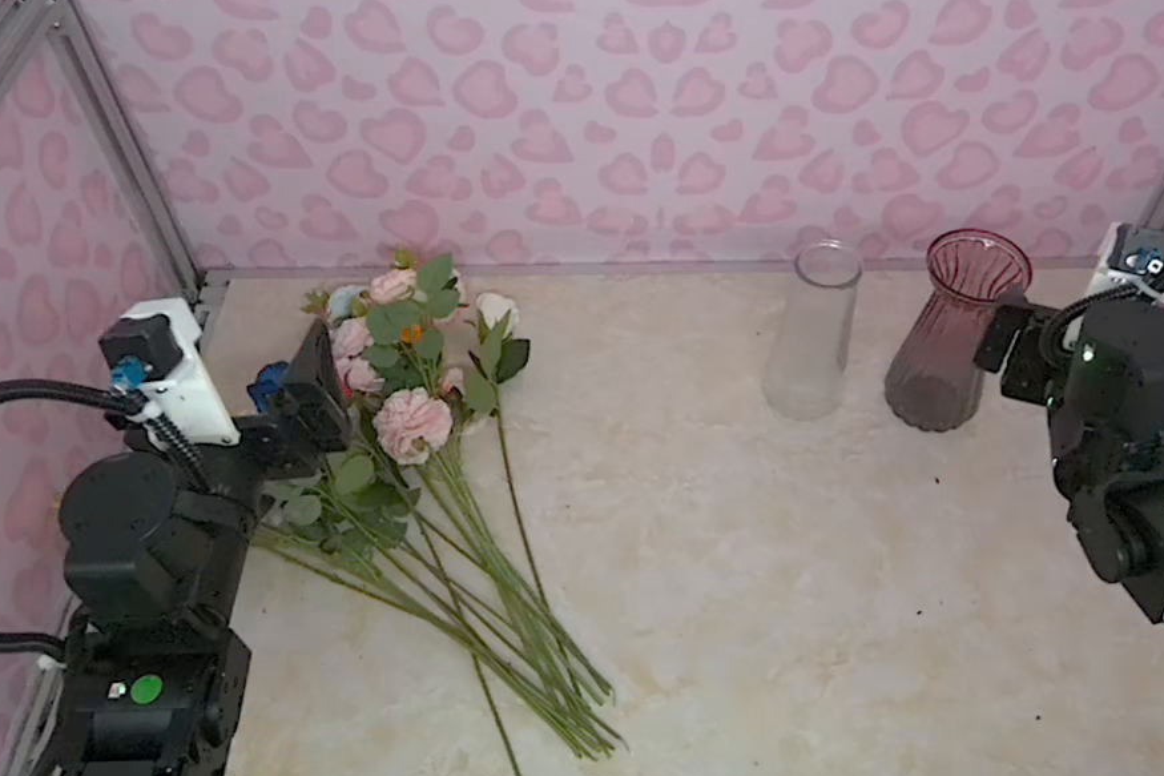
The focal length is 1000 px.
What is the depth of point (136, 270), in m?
1.168
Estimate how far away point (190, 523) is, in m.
0.514
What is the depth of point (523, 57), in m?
1.045
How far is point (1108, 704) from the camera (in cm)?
87.9
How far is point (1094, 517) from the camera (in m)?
0.573
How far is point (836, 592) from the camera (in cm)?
96.0
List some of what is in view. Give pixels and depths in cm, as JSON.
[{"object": "pink rose spray stem", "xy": [434, 554], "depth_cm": 96.7}, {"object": "clear glass vase", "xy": [801, 384], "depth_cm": 112.0}]
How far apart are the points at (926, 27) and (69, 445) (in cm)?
98.7
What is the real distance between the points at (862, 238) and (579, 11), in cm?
46.3
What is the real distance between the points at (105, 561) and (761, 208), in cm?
89.2
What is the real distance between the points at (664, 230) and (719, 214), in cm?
7.0
